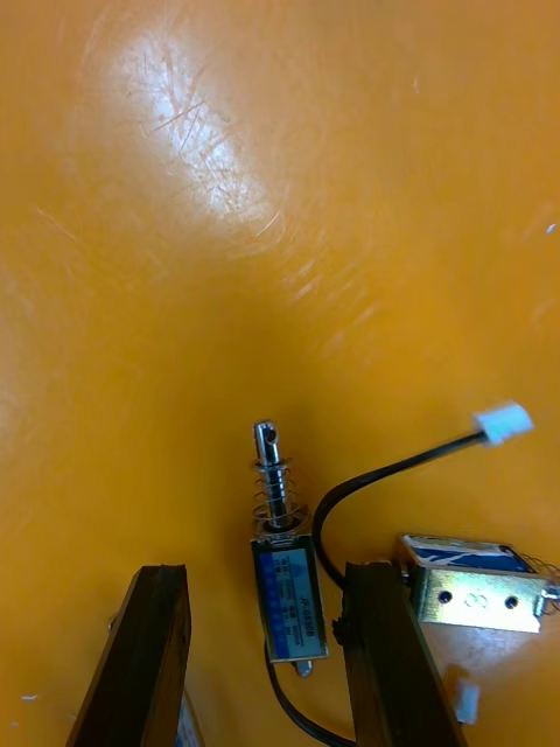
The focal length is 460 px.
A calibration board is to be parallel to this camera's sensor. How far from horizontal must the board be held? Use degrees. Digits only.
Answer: 11
